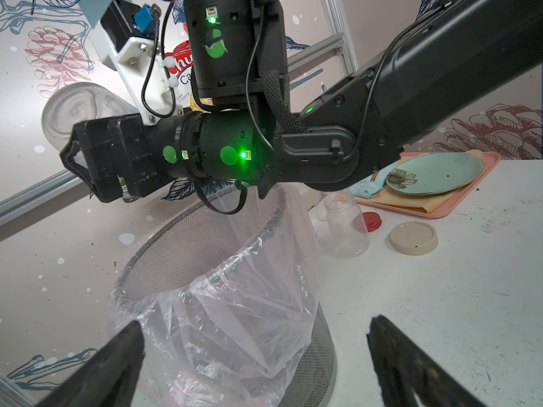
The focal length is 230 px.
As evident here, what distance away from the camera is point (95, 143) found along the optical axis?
0.568ft

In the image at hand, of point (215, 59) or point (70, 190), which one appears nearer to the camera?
point (215, 59)

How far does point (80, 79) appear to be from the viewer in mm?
461

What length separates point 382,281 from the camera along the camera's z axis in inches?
17.88

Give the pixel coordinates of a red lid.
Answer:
(369, 221)

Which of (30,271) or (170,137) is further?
(30,271)

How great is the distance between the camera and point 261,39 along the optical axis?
0.499 feet

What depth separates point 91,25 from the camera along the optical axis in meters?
0.460

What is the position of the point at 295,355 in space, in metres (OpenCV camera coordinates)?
(0.023, 0.141, 0.232)

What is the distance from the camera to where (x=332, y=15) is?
29.74 inches

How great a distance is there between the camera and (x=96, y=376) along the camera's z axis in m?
0.067

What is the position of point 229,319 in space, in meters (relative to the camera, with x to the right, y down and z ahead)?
(-0.035, 0.088, 0.185)

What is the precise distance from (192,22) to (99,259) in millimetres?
568

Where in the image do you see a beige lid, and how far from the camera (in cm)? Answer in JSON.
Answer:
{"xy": [414, 238], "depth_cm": 49.0}

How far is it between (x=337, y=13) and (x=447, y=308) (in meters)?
0.814

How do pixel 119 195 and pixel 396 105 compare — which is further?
pixel 119 195

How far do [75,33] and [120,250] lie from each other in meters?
0.463

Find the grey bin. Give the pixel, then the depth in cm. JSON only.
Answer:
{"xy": [153, 253], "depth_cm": 33.7}

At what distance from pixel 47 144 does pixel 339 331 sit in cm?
67.0

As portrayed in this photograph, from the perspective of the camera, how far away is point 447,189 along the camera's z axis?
566 mm
